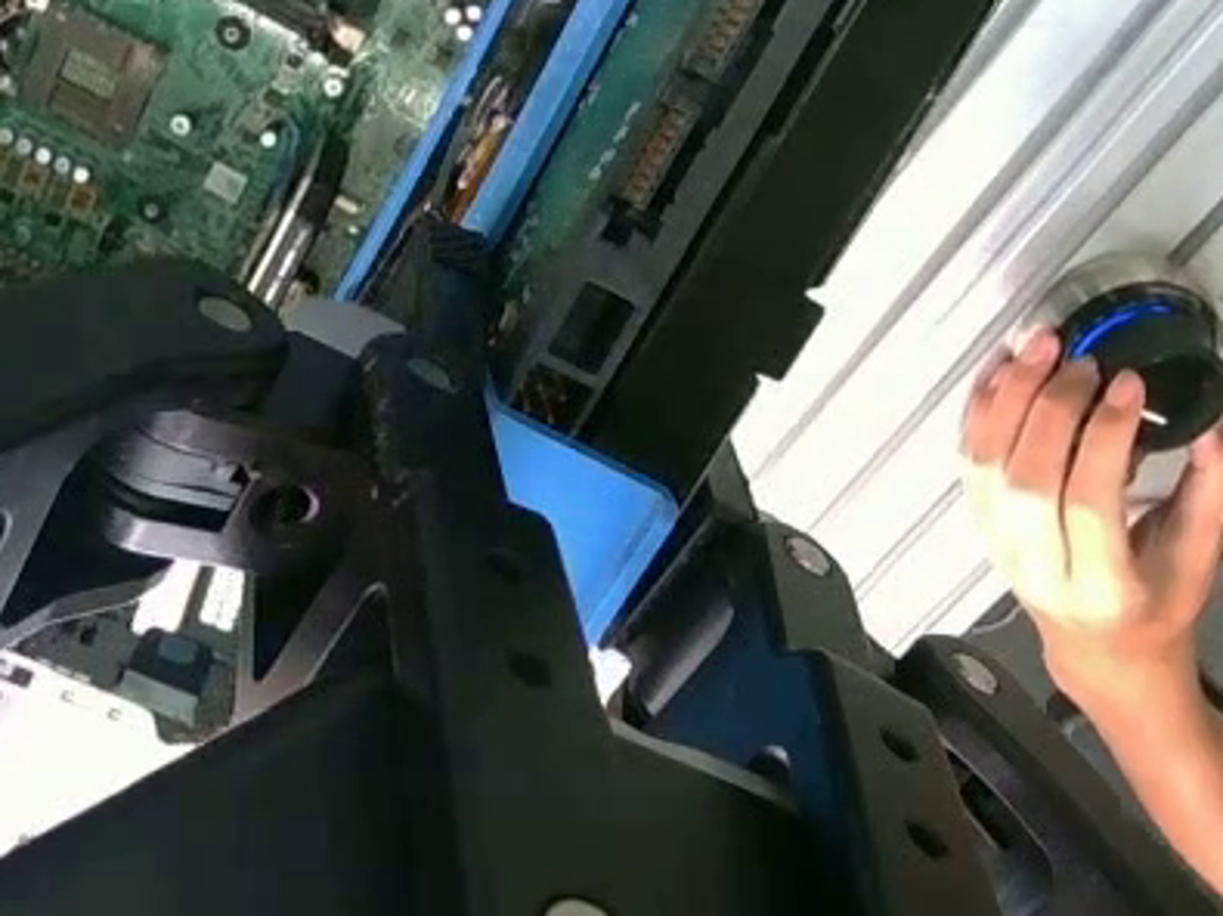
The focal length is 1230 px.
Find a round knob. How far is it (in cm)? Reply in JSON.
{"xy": [1137, 348], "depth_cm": 44.5}
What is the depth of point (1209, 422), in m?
0.451
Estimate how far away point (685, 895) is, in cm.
7.8
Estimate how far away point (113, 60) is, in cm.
42.5
